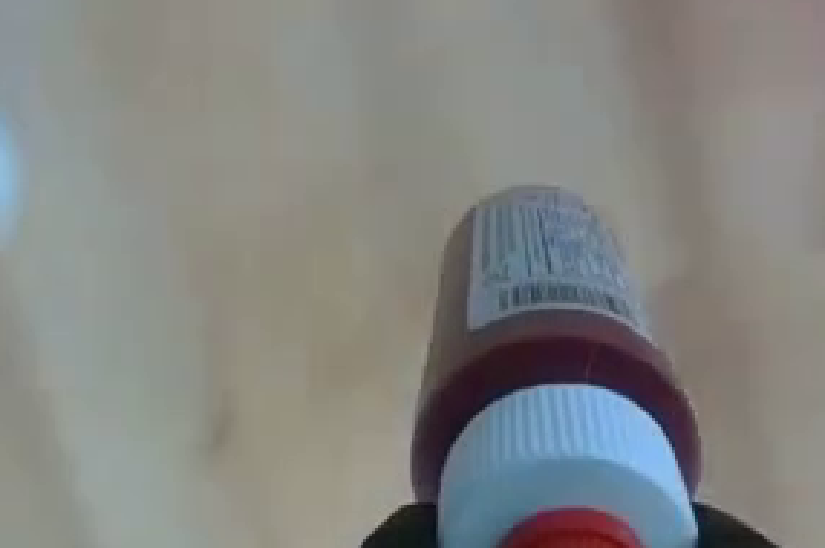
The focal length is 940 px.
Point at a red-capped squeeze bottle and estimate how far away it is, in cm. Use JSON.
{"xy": [558, 448], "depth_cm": 9.2}
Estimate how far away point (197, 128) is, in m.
0.240
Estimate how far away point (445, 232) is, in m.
0.252
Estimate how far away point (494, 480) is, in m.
0.093
